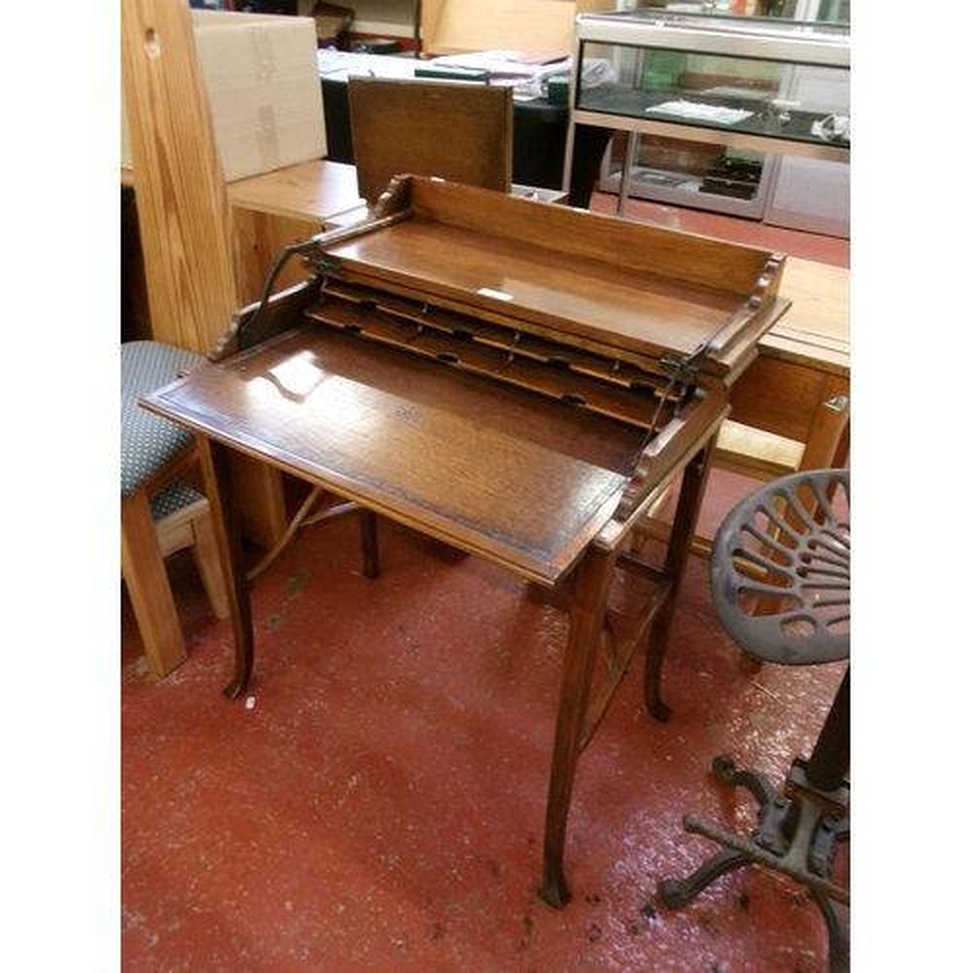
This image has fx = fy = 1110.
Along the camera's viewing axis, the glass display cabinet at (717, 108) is 277cm out.
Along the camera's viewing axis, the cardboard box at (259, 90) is 221cm out.
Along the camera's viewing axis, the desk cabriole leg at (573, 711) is 163cm out.
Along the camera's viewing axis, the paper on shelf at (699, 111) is 275cm out.
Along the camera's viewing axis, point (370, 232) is 185cm out.
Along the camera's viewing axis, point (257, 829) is 188cm out.
